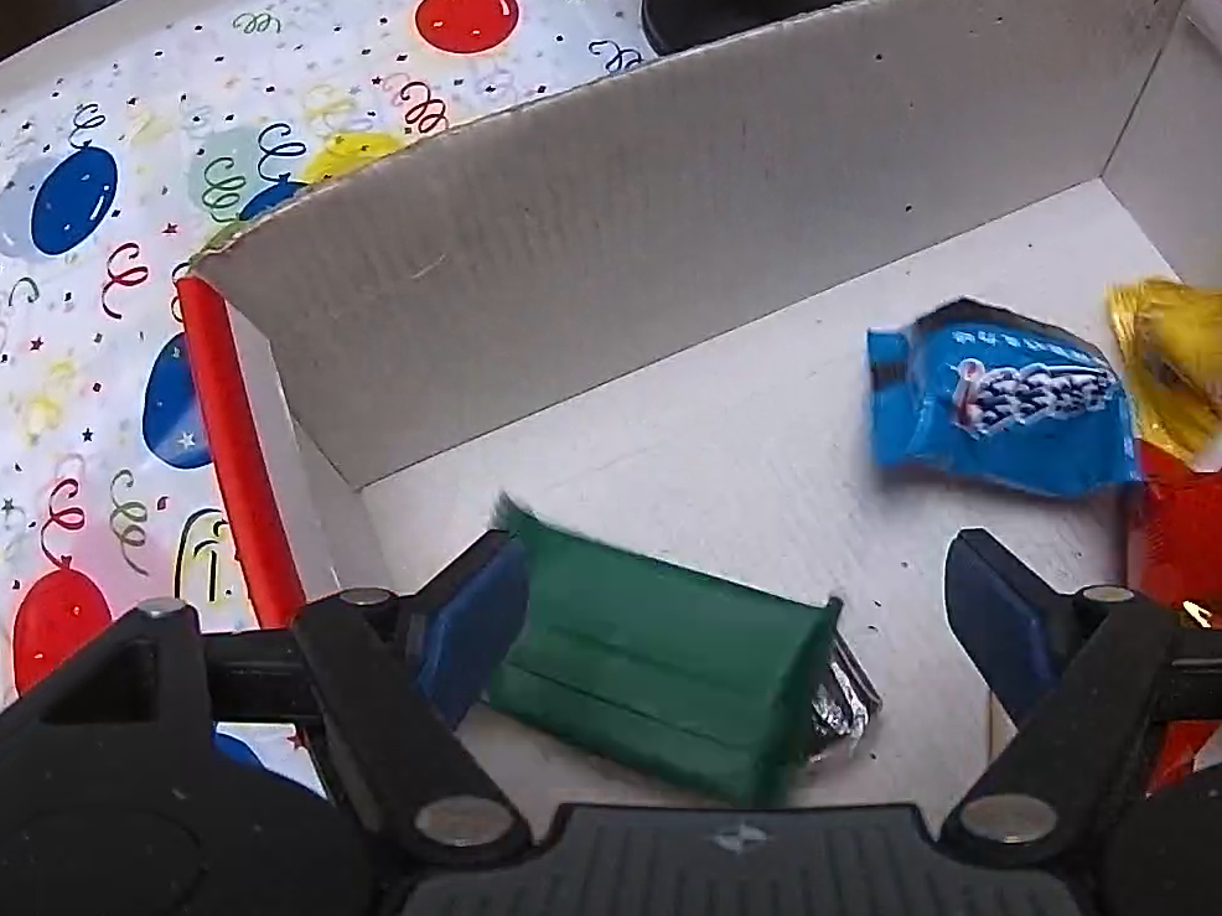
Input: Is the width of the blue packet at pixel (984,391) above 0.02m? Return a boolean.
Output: True
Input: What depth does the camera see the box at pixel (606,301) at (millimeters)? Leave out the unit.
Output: 236
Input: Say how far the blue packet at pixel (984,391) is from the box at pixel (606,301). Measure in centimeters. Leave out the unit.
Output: 9.8
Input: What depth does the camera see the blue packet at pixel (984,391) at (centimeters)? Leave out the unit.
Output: 22.6
